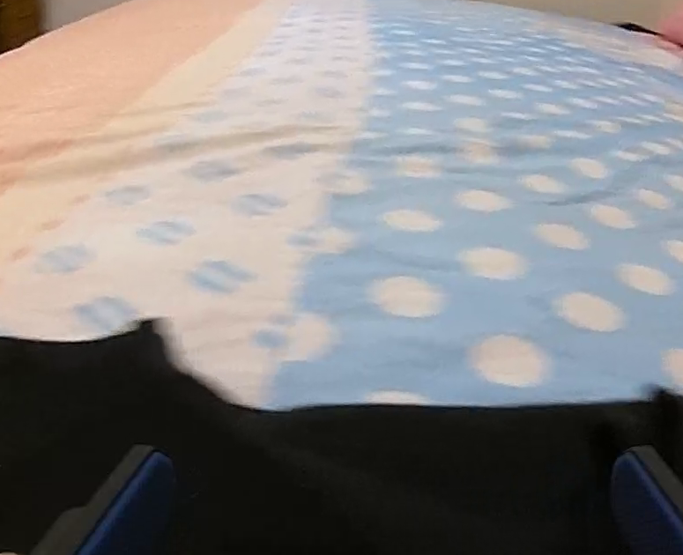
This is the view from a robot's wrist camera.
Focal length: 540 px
Depth estimate for pixel (183, 301), please. [mm] 237
In this image, is pixel (102, 27) over 2000 mm away from the camera? (yes/no) no
How far from the camera would you say pixel (3, 42) is in mm? 1749
Using depth, how far is pixel (102, 27) from pixel (416, 281) in mm? 859
How far away does pixel (159, 437) sit from the point where this was shot in mm? 148
How far back from pixel (448, 386) is pixel (412, 44) along the optical axis in mm? 500
what's the real distance pixel (159, 437) to pixel (448, 386)
[mm] 110
Depth to pixel (416, 281), please. [mm] 256
